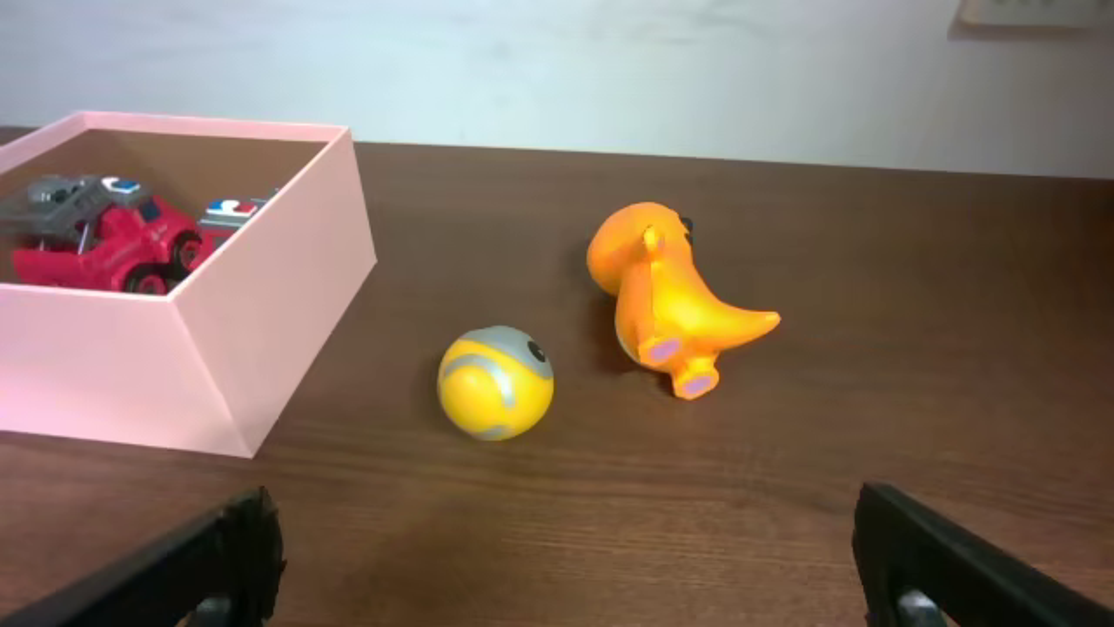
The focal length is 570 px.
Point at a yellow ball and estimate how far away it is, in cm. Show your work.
Location: (496, 371)
Endpoints: (455, 342), (535, 422)
Size in pixels = sqrt((535 - 455)^2 + (422 - 342)^2) = 113 px
Real size ≈ 5.5 cm
Depth = focal length * real size / size in pixels = 570 * 5.5 / 113 = 27.7 cm
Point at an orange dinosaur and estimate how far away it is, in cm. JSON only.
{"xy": [674, 323], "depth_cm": 29.1}
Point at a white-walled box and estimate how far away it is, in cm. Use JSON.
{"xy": [167, 371], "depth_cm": 24.7}
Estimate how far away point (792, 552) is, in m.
0.251
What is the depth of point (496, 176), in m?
0.549
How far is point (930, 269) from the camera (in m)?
0.437
